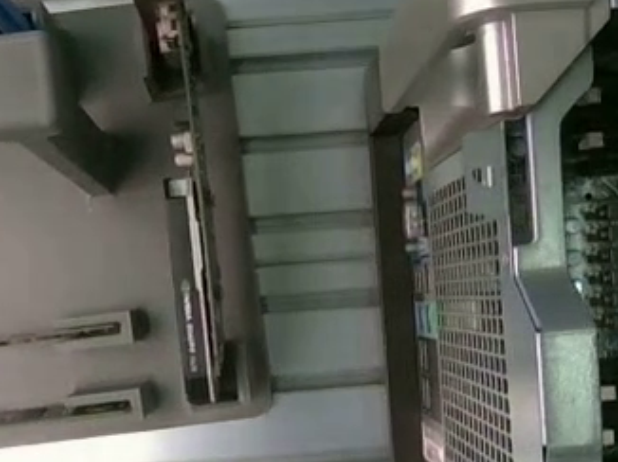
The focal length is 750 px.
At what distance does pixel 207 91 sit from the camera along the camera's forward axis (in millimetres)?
370

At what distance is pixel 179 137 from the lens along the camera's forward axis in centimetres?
29.7

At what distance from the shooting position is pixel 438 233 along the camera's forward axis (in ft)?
1.01

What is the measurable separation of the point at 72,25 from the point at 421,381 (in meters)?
0.24

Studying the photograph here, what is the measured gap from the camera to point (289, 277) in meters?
0.37

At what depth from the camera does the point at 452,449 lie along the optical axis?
0.30m

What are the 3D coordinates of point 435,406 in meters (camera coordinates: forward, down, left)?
(0.326, 0.077, -0.055)

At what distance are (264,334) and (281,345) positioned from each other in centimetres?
1.0

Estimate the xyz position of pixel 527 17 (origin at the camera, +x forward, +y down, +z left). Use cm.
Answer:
(21.6, -5.8, -6.0)

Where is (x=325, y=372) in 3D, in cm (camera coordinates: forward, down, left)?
(36.6, 7.0, -0.8)

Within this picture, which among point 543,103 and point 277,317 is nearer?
point 543,103

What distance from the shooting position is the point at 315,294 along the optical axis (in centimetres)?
37.1

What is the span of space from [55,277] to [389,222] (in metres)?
0.16

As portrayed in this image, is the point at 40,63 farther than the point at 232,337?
No

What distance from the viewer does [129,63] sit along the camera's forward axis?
36.6 centimetres

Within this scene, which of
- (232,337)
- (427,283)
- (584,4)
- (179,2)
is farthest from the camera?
(232,337)

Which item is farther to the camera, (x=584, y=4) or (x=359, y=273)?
(x=359, y=273)

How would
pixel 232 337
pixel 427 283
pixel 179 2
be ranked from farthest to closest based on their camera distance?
pixel 232 337 → pixel 427 283 → pixel 179 2

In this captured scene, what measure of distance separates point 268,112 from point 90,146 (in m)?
0.10

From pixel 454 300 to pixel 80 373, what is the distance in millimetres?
180

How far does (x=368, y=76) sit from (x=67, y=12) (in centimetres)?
15.0

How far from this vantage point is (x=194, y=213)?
0.29 meters

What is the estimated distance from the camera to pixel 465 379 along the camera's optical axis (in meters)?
0.28
